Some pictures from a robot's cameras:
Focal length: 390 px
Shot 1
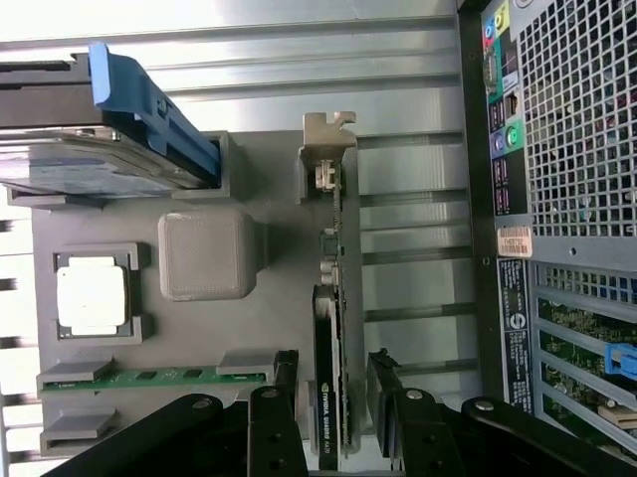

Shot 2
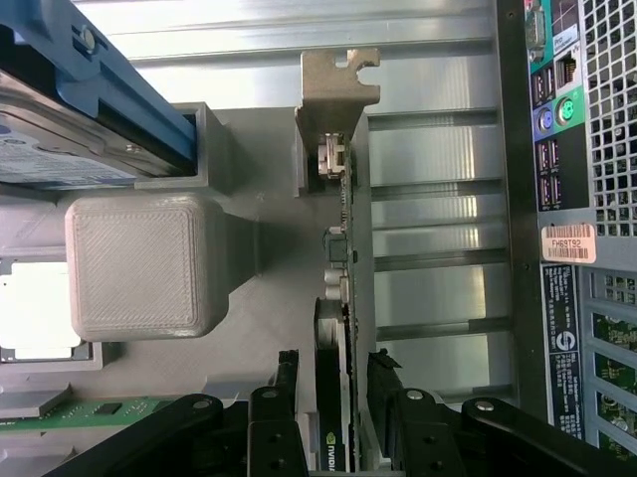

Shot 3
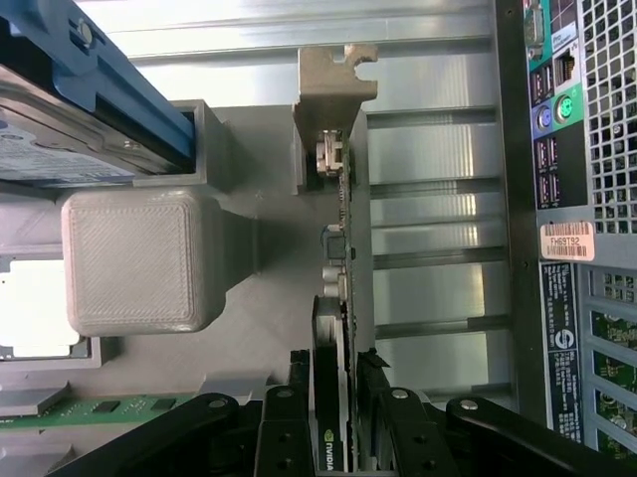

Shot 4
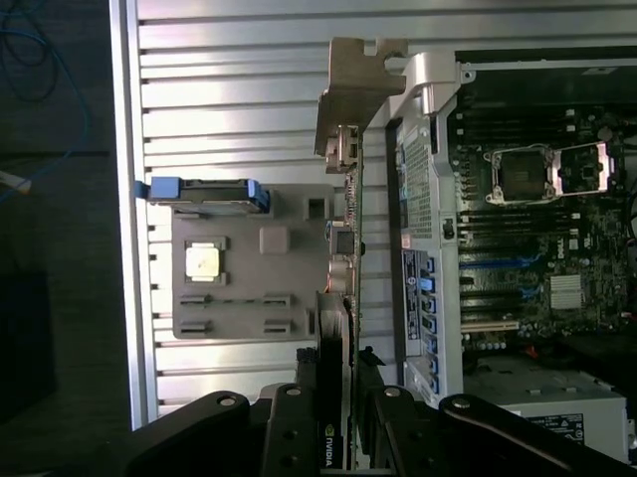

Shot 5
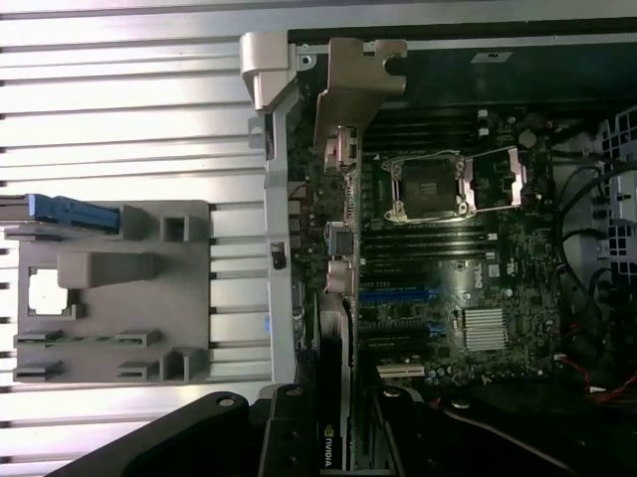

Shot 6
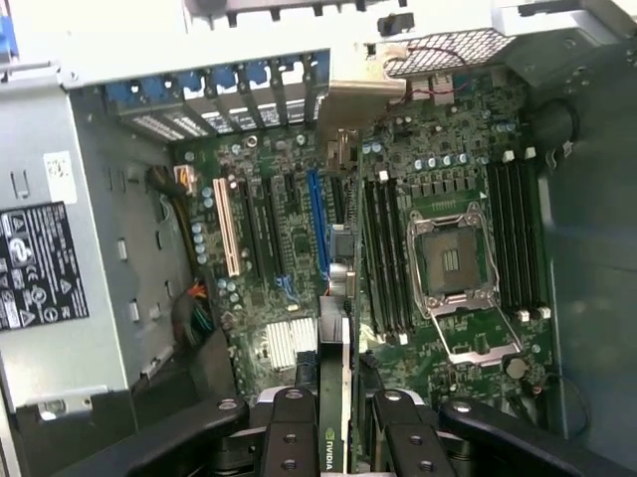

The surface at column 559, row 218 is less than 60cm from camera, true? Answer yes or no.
yes
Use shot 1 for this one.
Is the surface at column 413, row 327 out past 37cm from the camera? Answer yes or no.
no
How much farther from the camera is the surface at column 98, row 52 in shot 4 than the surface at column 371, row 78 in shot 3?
111.2cm
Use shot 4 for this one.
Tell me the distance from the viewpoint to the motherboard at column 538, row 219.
roughly 50.9cm
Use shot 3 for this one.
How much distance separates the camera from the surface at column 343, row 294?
roughly 13.9cm
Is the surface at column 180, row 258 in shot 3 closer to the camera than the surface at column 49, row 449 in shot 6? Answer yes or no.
yes
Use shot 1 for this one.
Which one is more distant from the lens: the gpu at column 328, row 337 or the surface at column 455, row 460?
the gpu at column 328, row 337
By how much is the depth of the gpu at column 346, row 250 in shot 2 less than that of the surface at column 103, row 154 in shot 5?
31.1cm
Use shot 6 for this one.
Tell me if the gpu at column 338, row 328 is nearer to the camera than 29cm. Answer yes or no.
yes
